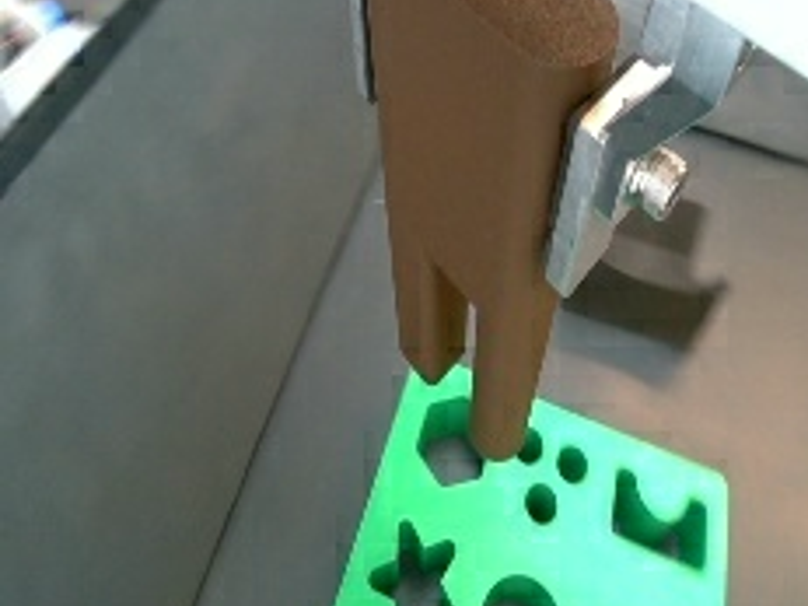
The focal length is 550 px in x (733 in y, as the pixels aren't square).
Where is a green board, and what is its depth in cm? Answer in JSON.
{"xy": [592, 593], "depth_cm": 34.0}
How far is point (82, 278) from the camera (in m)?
0.349
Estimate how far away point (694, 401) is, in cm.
45.9
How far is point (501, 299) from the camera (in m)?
0.158
